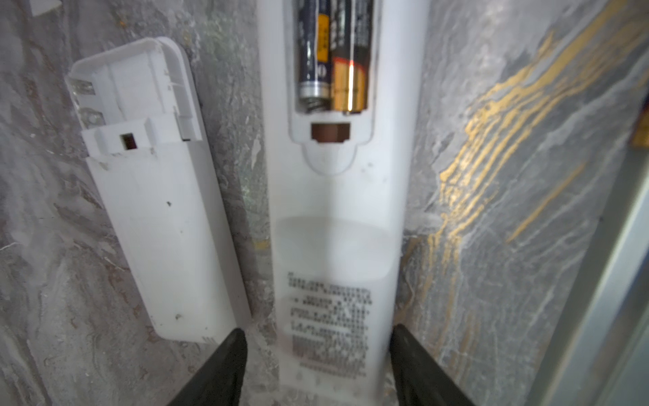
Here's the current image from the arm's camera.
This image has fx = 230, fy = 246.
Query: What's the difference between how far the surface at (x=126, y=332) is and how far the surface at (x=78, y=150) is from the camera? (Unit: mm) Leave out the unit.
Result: 38
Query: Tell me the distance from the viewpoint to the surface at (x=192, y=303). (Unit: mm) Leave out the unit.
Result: 105
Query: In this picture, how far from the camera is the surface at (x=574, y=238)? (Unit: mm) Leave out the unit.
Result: 79
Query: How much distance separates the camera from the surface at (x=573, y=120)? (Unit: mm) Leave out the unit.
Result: 70
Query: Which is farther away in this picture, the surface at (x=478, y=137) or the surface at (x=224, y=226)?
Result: surface at (x=224, y=226)
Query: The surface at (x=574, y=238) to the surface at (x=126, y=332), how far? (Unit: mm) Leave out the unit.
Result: 244
